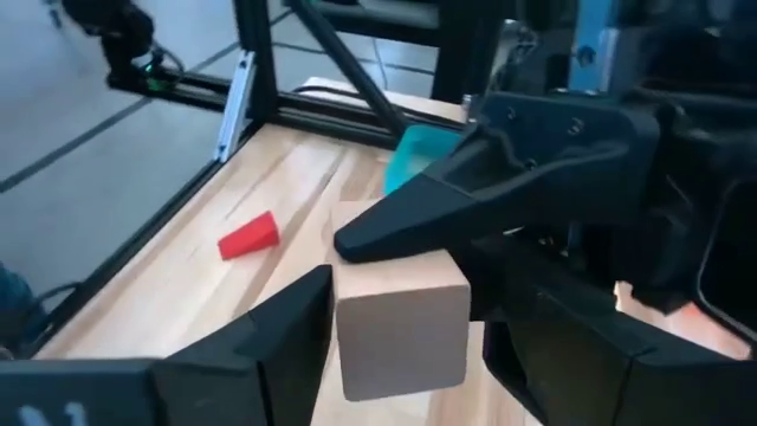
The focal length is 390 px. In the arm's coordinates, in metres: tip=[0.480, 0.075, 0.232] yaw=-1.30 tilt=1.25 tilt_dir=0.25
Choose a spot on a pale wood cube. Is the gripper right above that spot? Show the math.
Pale wood cube: at (401, 320)
Where the gripper would land: (419, 280)
Gap right in the image ≈ -0.006 m
Gap up in the image ≈ -0.019 m
Image right, in the arm's axes = (cos(yaw), sin(yaw)) = (cos(-1.30), sin(-1.30)) = (0.267, -0.964)
Image up, in the arm's axes = (-sin(yaw), cos(yaw)) = (0.964, 0.267)
Move = gap right × image right + gap up × image up = -0.006 × (0.267, -0.964) + (-0.019) × (0.964, 0.267) = (-0.020, 0.001) m
Goal = tip + move = (0.480, 0.075) + (-0.020, 0.001) = (0.460, 0.076) m
Length of the move = √((-0.020)² + 0.001²) = 0.02002 m
Lined up (within 0.02 m)? 0.02002 ≥ 0.02, so no
